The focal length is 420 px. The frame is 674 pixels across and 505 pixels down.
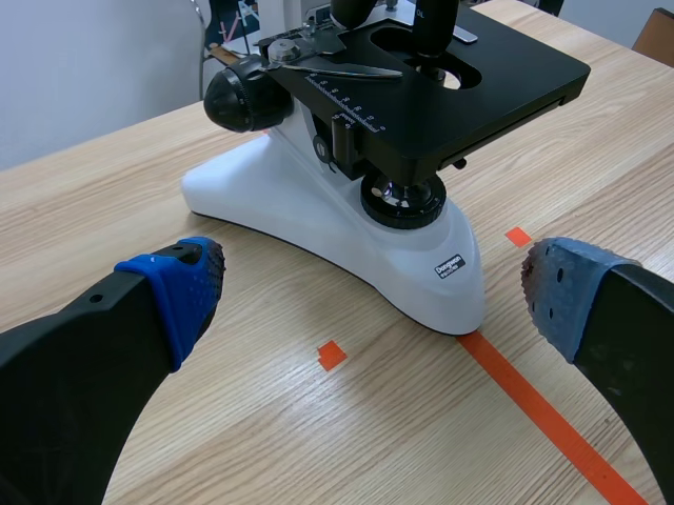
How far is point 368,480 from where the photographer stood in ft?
0.876

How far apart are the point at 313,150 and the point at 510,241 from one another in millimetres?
202

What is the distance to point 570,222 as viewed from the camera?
15.81 inches

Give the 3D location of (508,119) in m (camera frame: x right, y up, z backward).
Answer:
(0.084, 0.071, -0.206)

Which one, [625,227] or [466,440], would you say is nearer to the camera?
[466,440]

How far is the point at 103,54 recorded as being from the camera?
1.196 meters

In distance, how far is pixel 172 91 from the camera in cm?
137.0

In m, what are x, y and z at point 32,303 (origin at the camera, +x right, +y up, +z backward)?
(-0.266, -0.038, -0.354)

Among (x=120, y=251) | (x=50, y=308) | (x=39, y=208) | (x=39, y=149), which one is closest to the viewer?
(x=50, y=308)

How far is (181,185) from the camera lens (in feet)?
1.251

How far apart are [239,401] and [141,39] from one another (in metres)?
1.315

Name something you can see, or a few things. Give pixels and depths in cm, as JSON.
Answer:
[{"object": "objective lens", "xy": [432, 32], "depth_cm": 21.6}]

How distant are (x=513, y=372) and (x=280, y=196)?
232 mm

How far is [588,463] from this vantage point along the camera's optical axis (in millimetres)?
271

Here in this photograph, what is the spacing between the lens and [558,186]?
1.421 ft

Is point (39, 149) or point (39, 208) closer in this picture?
point (39, 208)

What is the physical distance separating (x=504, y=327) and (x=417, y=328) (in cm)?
7.1

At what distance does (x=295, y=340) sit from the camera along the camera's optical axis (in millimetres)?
327
